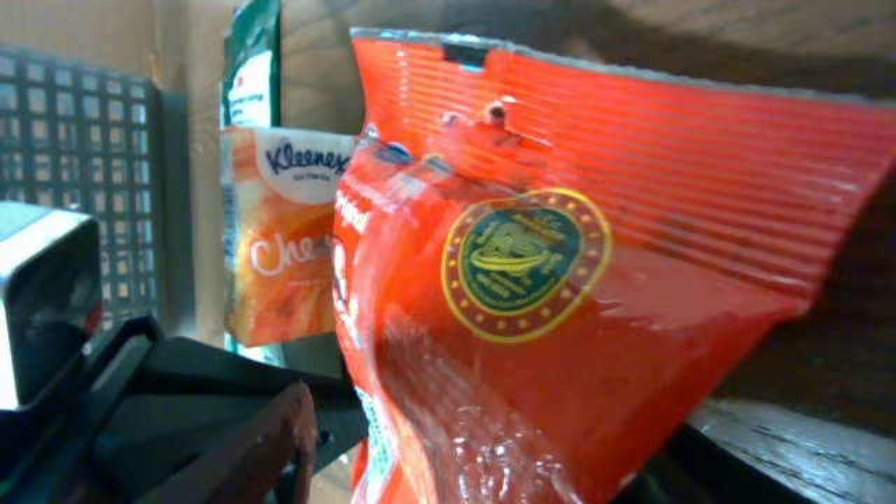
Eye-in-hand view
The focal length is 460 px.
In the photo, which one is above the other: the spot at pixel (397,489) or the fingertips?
The fingertips.
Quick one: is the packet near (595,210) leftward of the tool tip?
No.
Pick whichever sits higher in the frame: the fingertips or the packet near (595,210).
The packet near (595,210).
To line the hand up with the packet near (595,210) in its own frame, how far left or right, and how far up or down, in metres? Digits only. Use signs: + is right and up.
[0.027, 0.044]
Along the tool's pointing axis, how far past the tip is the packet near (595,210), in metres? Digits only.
0.005
